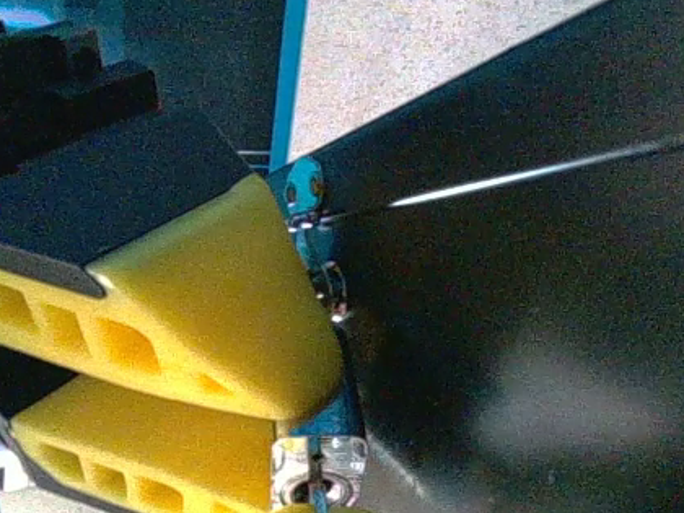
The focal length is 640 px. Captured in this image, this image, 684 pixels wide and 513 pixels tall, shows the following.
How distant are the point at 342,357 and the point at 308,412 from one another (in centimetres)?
1.2

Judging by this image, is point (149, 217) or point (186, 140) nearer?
point (149, 217)

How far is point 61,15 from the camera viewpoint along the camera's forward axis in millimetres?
657

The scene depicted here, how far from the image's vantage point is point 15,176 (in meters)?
0.11

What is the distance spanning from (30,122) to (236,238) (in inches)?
2.41

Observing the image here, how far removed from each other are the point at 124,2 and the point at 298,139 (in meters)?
0.23

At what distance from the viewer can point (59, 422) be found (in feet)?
0.41

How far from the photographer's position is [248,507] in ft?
0.38

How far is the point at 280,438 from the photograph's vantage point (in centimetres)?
9.6

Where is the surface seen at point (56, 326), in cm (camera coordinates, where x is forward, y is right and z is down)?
(10.4, -4.8, 1.2)

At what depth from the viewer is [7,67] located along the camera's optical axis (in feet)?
0.41

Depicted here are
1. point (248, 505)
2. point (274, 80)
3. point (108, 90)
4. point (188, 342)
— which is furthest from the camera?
point (274, 80)

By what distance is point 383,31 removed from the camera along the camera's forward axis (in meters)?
0.49

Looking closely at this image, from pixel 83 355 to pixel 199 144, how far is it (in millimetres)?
44

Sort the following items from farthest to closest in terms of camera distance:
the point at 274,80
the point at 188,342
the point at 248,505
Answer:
the point at 274,80 > the point at 248,505 > the point at 188,342

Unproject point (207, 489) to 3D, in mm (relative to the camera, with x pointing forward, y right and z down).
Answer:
(116, -25, 44)

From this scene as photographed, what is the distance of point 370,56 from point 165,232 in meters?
0.45

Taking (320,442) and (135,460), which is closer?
(320,442)

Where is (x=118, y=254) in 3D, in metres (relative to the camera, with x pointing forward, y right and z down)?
(0.092, -0.033, 0.000)

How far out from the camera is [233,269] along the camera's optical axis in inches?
3.93

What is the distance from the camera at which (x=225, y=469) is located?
0.391 feet

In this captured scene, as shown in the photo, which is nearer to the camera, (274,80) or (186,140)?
(186,140)
